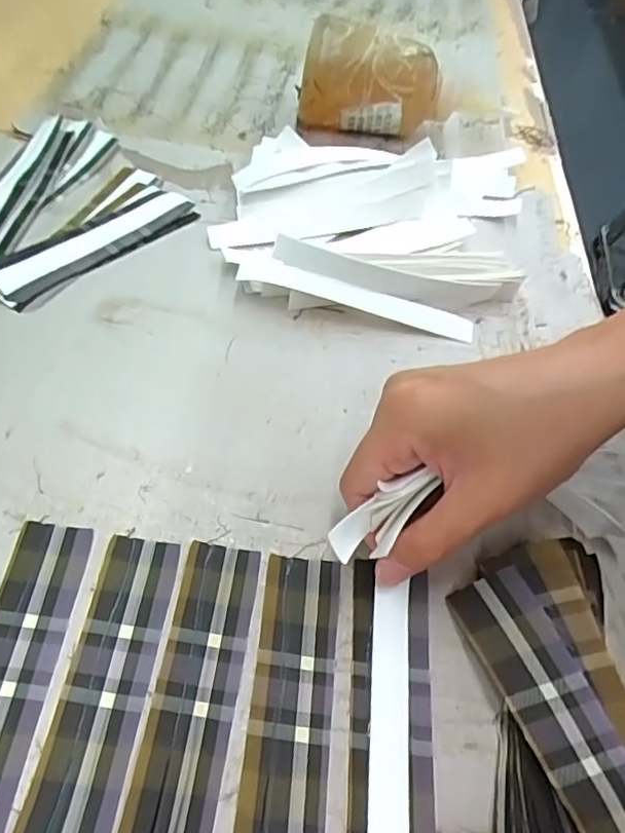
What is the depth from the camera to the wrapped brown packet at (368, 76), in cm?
43.9
